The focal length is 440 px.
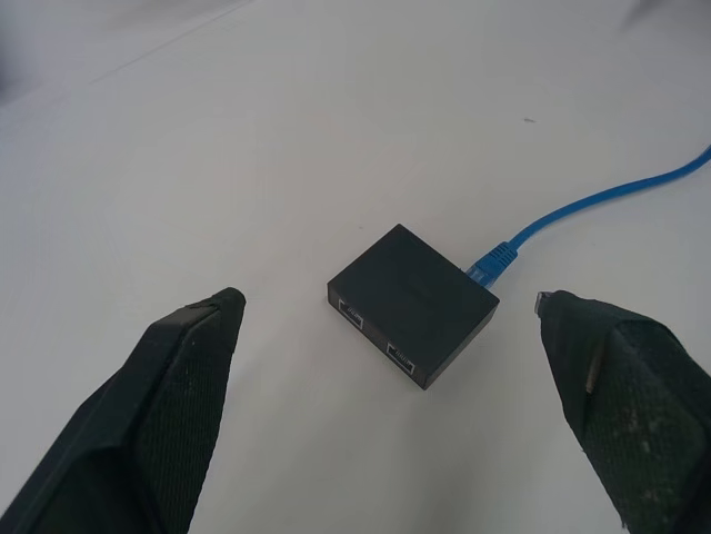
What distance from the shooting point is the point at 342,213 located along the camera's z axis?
0.717ft

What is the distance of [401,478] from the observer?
0.500 ft

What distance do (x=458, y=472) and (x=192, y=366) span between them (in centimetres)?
11.4

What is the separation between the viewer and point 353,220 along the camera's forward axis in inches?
8.50

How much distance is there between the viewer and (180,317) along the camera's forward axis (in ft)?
0.260

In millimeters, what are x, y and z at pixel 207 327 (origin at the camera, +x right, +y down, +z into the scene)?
(-27, 11, 80)

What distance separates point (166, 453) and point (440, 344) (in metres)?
0.115

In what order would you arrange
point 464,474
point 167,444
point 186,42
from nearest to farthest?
point 167,444
point 464,474
point 186,42

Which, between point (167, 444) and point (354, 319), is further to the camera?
point (354, 319)

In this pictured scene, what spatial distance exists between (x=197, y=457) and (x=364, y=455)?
0.312 ft

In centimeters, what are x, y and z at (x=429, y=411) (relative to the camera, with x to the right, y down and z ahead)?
(2.8, 5.4, 16.7)

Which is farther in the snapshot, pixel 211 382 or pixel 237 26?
pixel 237 26

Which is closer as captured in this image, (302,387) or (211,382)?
(211,382)

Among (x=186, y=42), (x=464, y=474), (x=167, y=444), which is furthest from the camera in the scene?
(x=186, y=42)

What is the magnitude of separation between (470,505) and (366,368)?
61 mm

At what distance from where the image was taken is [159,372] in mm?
65

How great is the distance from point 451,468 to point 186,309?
113 mm

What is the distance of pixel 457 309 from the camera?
16.9cm

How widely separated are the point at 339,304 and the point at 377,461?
0.061 metres

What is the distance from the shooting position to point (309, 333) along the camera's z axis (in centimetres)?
18.5

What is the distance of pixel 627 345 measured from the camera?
0.068m

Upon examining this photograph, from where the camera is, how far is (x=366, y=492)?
148 millimetres

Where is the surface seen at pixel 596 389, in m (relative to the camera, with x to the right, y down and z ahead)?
(0.042, 0.021, 0.076)
